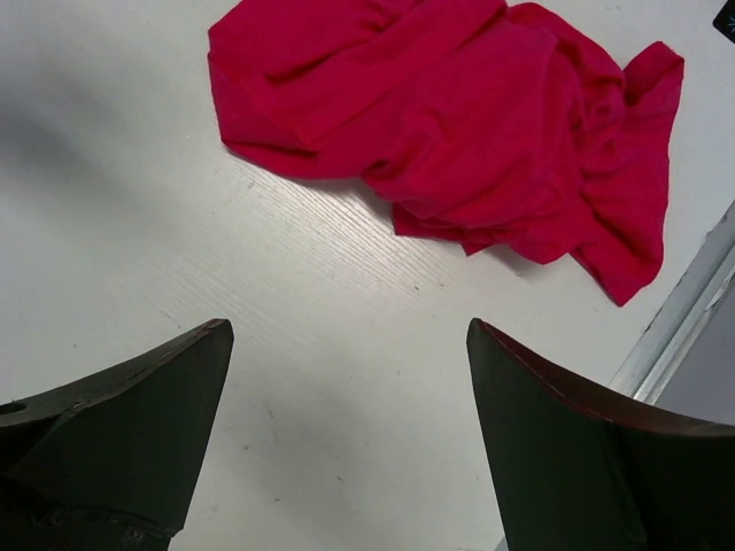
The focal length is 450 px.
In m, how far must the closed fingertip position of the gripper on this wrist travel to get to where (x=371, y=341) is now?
0.239

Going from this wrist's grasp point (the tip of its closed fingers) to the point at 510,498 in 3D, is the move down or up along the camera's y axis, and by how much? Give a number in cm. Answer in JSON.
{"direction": "down", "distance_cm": 3.6}

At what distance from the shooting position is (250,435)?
377mm

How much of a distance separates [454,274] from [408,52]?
0.613 feet

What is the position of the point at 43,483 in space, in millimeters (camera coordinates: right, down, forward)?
(-47, 29, 64)

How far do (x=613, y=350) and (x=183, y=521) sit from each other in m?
0.393

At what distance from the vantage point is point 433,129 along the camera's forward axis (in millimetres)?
319

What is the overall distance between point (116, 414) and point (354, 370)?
30.8cm

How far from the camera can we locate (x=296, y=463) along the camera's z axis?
1.244 ft

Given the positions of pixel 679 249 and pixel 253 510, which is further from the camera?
pixel 679 249

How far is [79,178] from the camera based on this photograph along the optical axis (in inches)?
14.57

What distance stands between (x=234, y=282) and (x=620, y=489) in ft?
1.147

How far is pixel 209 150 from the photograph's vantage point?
37.8 centimetres

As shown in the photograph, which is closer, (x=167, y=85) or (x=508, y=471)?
(x=508, y=471)

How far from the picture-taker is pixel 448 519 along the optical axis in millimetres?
388

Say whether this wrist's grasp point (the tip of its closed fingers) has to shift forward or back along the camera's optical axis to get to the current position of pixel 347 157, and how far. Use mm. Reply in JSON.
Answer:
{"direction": "forward", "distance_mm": 192}

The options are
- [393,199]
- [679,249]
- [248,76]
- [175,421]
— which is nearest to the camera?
[175,421]

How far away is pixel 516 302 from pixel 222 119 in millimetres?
293

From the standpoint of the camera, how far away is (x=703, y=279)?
416 millimetres

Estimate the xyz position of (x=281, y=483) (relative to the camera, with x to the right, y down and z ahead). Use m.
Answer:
(-0.073, 0.170, 0.378)

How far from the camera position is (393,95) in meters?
0.336

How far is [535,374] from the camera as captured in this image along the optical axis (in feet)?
0.320

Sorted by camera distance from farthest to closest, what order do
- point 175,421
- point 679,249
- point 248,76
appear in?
point 679,249 > point 248,76 > point 175,421

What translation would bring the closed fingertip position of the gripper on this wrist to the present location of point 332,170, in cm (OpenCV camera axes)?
(-2.1, -10.4, 20.2)

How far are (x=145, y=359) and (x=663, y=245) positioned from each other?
1.359ft

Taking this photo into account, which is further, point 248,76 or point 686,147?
point 686,147

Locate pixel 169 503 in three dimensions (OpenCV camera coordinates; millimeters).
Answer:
(-47, 52, 104)
